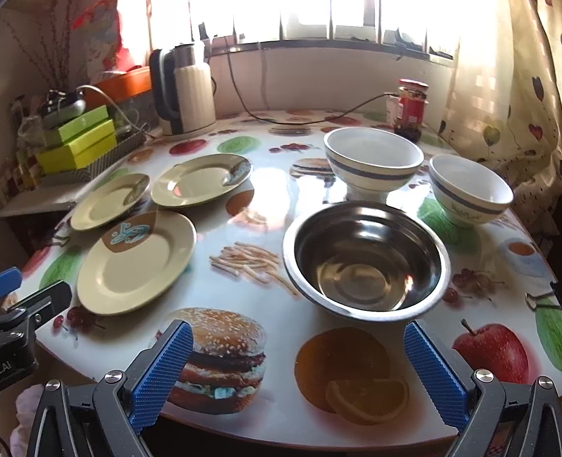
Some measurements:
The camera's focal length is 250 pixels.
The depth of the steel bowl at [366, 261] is 9 inches.
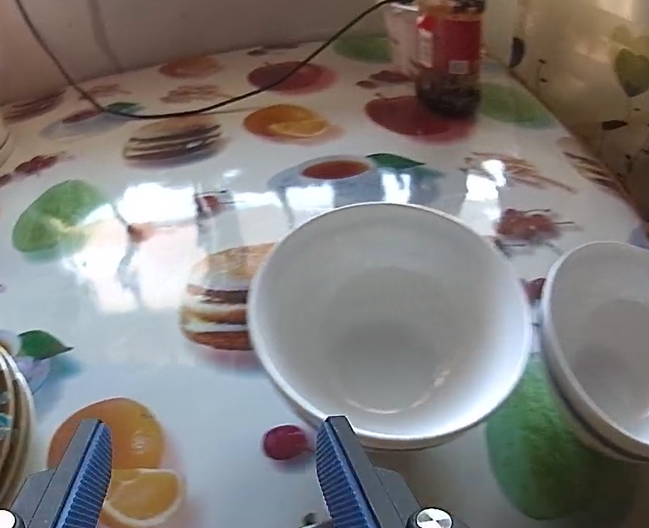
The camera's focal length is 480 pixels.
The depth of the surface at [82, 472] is 3 inches.
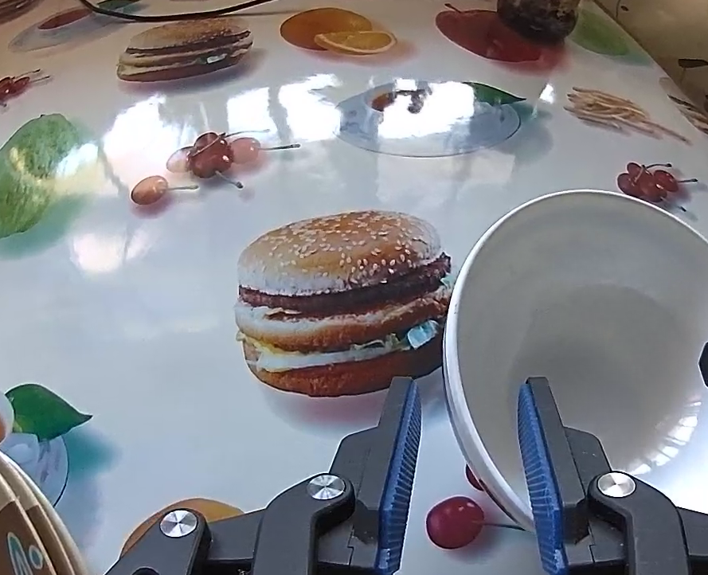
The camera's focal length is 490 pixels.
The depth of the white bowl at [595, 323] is 6 inches.
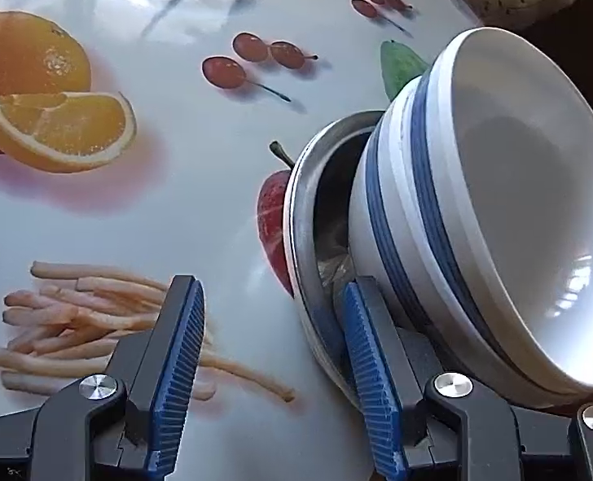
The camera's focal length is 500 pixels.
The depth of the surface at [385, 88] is 10 inches.
